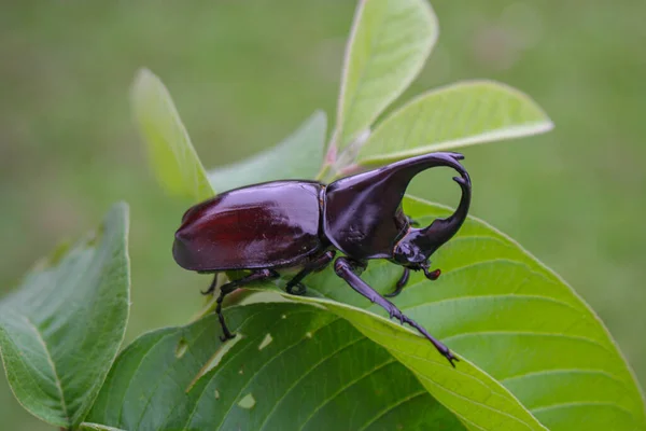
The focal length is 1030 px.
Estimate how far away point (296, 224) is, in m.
0.174
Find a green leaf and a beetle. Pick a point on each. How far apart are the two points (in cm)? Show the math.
Green leaf: pixel (454, 122), depth ≈ 17.2 cm
Beetle: pixel (321, 232), depth ≈ 17.5 cm
Difference in the image plane ≈ 2.9 cm
Depth difference = 17.5 − 17.2 = 0.3 cm
Total distance = √(difference in the image plane² + depth difference²) = √(2.9² + 0.3²) = 2.9 cm
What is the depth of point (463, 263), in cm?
15.8
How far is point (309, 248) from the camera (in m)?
0.173
